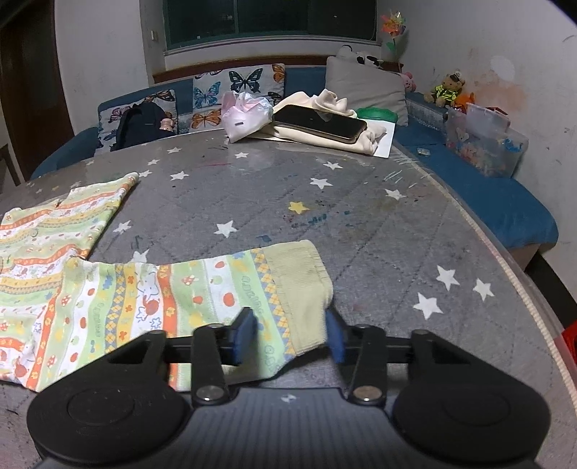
Q1. How about the plain beige ribbed cuff at (301, 285), does it exceed 8 cm across? Return a boolean.
A1. False

Q2. Which has the larger depth value, the plain beige ribbed cuff at (301, 285) or the blue sofa at (487, 188)?
A2. blue sofa

Q3. How far is the grey pillow at (368, 87) from me, looking through this camera? (in centimetres)
A3. 150.0

Q4. Between the crumpled pink-and-white plastic bag at (245, 112) and the small teddy bear at (449, 88), how far is it? (in centimetres)
A4. 163.0

Q5. I'd like to know the distance between the blue sofa at (487, 188) and the dark smartphone at (319, 121). (in centimetres)
A5. 95.3

